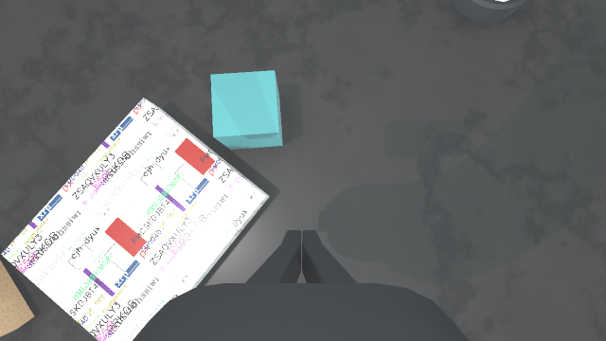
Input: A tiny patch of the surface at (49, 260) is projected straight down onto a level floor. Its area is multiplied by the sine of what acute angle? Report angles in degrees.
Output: roughly 90°
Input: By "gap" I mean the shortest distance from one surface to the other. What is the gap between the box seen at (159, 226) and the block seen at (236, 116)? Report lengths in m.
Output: roughly 0.01 m
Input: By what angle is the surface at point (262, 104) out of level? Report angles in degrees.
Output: roughly 0°
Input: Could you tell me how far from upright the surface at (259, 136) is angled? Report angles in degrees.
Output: roughly 2°
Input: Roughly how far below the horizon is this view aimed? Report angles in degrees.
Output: roughly 84°
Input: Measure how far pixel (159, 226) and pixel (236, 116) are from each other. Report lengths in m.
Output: roughly 0.11 m
